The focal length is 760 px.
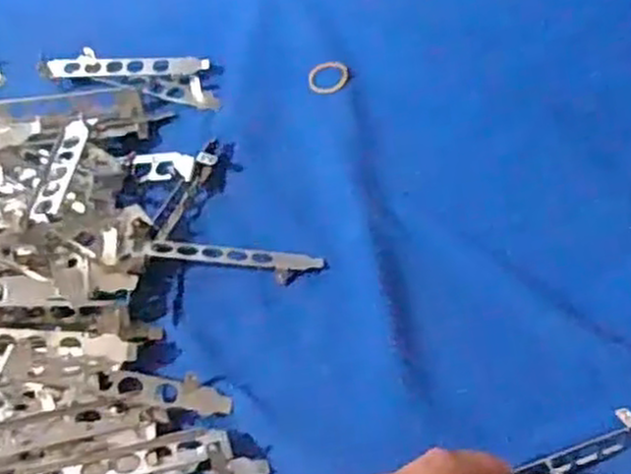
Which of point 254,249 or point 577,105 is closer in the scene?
point 254,249

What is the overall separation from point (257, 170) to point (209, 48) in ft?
0.434

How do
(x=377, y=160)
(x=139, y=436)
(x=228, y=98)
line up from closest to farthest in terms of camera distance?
(x=139, y=436), (x=377, y=160), (x=228, y=98)

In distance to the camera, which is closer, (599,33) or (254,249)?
(254,249)

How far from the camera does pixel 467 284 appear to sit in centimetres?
45.2

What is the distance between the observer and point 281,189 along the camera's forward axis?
0.506 meters

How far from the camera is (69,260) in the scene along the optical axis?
449 millimetres

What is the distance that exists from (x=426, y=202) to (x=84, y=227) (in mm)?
213

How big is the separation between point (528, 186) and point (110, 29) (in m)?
0.360

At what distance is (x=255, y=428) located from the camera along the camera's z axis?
1.333ft

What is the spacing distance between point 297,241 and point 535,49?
256 mm

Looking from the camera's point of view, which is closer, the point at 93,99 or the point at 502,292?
the point at 502,292

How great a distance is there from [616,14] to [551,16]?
53 millimetres

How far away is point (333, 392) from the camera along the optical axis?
41.8 centimetres

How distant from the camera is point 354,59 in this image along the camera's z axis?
570 millimetres

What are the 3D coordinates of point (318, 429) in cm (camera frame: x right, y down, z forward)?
(0.2, 10.3, 40.6)

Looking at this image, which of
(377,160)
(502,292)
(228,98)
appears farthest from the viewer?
(228,98)

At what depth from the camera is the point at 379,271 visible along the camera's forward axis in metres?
0.458

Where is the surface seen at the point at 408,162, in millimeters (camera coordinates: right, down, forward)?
(63, -50, 507)

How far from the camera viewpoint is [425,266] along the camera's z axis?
0.461 meters

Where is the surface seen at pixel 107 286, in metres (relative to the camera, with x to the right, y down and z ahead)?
(-0.120, 0.029, 0.447)

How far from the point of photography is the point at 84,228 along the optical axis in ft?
1.519

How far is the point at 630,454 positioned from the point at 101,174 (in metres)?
0.347
